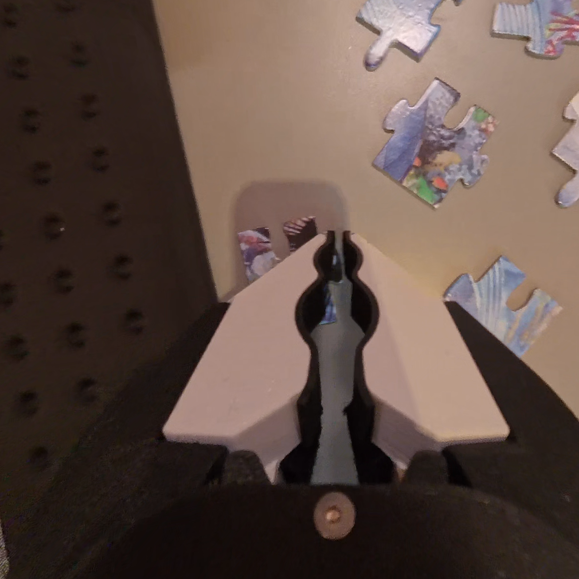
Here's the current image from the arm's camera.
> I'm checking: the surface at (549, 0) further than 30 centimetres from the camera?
no
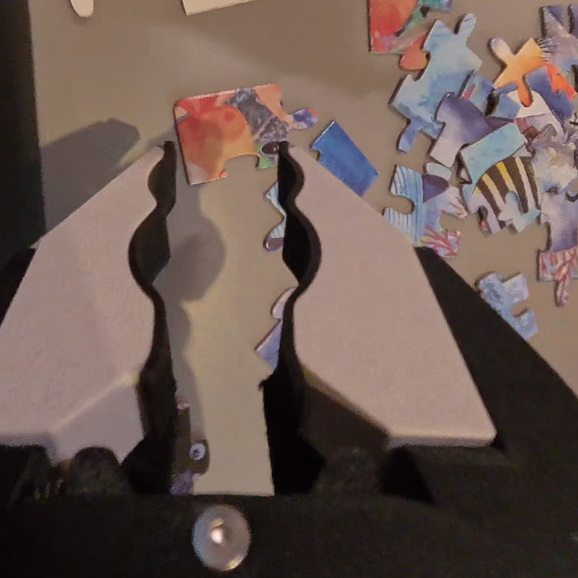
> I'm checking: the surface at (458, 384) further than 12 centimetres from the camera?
no
